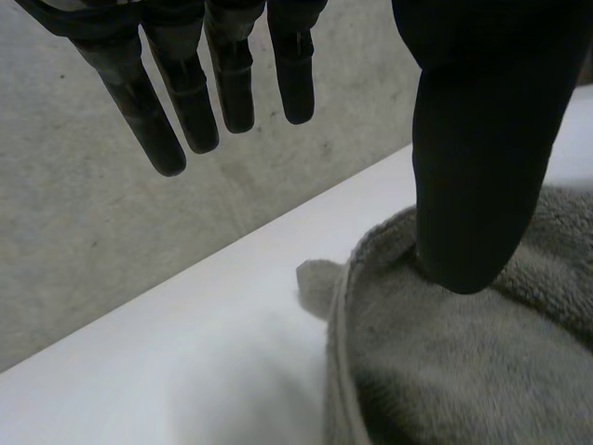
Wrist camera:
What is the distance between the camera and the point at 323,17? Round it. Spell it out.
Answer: Twenty-six inches.
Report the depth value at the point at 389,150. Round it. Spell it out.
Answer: Thirty inches.
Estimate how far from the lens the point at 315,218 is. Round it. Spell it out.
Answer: Twenty-three inches.
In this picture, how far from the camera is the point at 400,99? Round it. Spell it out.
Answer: Thirty inches.
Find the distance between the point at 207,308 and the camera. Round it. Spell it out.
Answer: Seventeen inches.
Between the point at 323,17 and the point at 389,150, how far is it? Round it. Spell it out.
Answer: Eleven inches.
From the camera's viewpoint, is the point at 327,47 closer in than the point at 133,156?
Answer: No.
